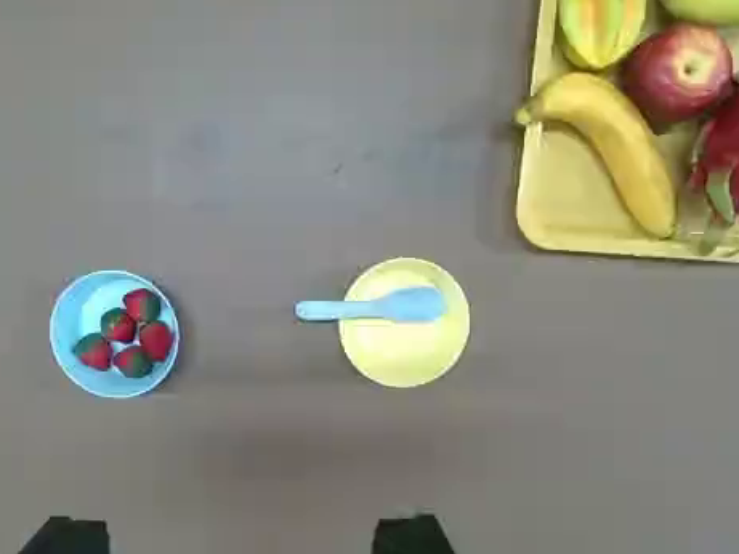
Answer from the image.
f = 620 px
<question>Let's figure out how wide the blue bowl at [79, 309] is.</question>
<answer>12.0 cm.</answer>
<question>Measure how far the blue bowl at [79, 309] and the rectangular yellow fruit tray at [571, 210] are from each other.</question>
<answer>47.9 cm.</answer>
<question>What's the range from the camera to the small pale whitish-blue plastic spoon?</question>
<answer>58.9 cm.</answer>
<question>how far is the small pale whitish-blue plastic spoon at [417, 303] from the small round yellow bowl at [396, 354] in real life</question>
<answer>5.6 cm.</answer>
